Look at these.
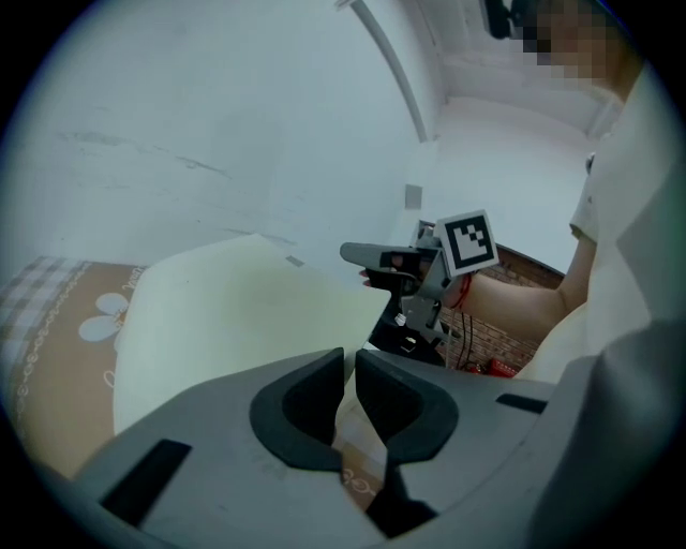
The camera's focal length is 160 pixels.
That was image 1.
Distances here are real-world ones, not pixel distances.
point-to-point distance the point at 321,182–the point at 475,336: 1658 millimetres
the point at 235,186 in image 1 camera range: 380 millimetres
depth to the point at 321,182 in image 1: 606 millimetres
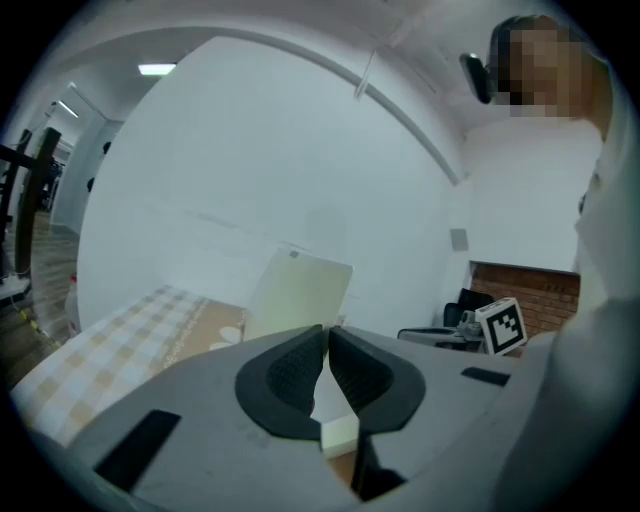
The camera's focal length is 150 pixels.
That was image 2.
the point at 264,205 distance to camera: 527 millimetres
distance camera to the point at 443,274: 1095 millimetres
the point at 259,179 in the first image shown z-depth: 426 millimetres
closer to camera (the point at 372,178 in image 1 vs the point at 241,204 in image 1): the point at 241,204 in image 1
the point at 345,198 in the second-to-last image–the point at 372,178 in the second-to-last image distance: 251 millimetres
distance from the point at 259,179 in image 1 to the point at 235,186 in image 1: 80 millimetres
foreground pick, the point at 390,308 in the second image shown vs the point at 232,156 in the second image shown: the point at 232,156 in the second image shown
